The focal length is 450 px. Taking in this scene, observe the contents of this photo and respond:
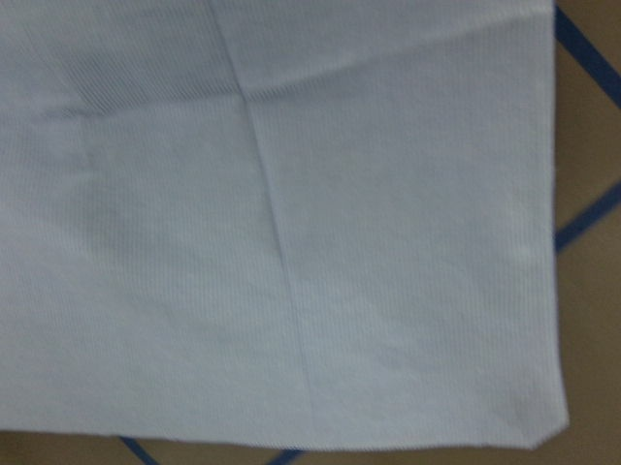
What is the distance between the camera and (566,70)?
0.727ft

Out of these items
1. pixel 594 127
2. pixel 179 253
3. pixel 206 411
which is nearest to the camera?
pixel 594 127

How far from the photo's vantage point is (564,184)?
23.5 centimetres

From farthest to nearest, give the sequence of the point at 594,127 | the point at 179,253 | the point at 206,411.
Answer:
the point at 206,411 → the point at 179,253 → the point at 594,127

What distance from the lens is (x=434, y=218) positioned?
235mm

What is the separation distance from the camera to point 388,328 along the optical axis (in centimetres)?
25.5

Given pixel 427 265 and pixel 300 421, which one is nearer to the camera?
pixel 427 265

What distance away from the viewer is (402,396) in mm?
265

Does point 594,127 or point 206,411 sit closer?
point 594,127

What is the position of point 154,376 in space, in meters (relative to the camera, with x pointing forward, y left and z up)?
(0.288, 0.101, -0.093)

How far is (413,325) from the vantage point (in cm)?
25.2

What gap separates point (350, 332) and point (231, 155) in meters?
0.121

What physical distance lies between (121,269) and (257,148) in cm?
11.3

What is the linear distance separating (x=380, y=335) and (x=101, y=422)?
20.3cm

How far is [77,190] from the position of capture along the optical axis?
0.263 m

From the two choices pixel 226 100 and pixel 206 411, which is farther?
pixel 206 411

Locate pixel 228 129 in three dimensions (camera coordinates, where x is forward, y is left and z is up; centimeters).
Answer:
(24.0, 4.5, 5.5)

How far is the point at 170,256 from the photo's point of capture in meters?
0.265

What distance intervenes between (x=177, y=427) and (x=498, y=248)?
231 millimetres

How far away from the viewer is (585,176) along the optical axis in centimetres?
23.2

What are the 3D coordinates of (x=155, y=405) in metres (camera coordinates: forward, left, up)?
(0.294, 0.102, -0.115)

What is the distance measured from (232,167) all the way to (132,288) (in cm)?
10.0

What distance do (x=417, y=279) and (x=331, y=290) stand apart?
0.048 meters
